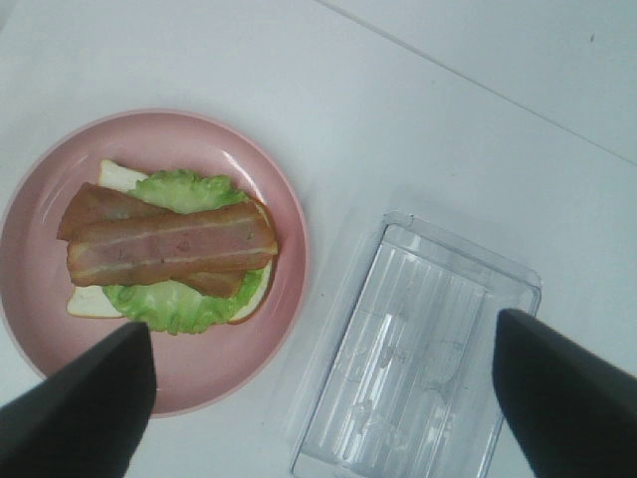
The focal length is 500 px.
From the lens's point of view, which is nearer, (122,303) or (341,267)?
(122,303)

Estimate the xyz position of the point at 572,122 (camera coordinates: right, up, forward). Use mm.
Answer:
(227, 87, 448)

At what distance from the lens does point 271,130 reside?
39.4 cm

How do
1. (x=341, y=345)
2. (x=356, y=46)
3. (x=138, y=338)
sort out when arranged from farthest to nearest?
(x=356, y=46), (x=341, y=345), (x=138, y=338)

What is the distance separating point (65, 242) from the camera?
13.71 inches

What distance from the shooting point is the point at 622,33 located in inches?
18.39

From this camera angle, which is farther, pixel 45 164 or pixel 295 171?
pixel 295 171

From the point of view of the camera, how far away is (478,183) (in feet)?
1.393

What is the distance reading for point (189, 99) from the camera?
384mm

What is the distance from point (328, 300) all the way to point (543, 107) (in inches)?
10.12

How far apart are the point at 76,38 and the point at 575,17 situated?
1.398ft

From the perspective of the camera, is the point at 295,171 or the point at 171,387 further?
the point at 295,171

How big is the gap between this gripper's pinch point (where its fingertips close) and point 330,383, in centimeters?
27.7

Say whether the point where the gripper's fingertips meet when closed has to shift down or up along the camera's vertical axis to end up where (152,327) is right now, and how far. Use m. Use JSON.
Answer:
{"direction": "down", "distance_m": 0.040}

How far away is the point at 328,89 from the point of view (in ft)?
1.336

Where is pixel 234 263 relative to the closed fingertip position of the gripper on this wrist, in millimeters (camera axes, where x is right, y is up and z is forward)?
(-58, 2, 223)

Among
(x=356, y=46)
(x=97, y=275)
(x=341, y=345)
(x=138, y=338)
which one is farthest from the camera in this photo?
(x=356, y=46)

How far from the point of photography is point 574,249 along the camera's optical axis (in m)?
0.435

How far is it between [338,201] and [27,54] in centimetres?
25.3

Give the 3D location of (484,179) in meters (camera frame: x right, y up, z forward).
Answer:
(0.141, 0.035, 0.426)

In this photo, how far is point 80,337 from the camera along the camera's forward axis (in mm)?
343

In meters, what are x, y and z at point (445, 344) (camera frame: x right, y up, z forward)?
(0.102, -0.100, 0.403)

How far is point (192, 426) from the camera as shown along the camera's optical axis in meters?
0.358

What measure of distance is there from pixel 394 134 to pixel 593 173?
0.186 metres

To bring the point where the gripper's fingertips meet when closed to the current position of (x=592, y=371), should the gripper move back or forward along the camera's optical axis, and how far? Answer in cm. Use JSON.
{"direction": "back", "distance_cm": 3.2}

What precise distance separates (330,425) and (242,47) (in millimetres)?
301

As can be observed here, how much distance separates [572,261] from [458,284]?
0.354ft
